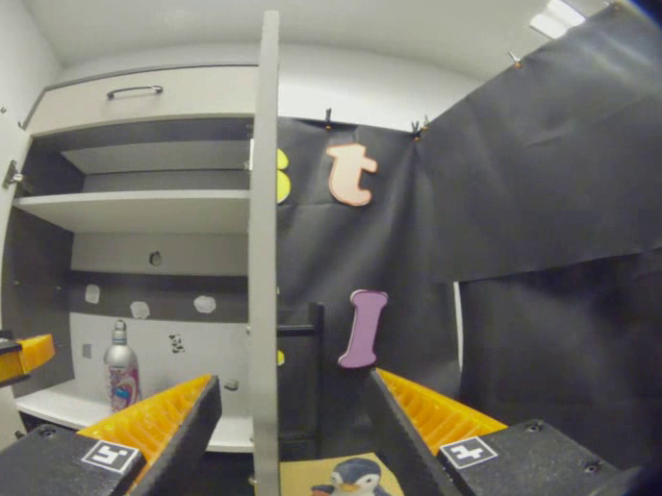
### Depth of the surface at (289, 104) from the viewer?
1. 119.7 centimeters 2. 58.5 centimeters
1

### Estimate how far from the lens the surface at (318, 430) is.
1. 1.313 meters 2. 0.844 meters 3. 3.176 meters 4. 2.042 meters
2

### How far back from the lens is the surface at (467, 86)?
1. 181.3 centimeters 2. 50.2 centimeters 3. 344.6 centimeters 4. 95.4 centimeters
1

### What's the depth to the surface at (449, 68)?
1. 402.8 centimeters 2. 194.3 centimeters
2

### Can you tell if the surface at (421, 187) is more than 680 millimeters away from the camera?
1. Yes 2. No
1

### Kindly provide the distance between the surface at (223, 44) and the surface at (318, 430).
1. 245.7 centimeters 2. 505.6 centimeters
1

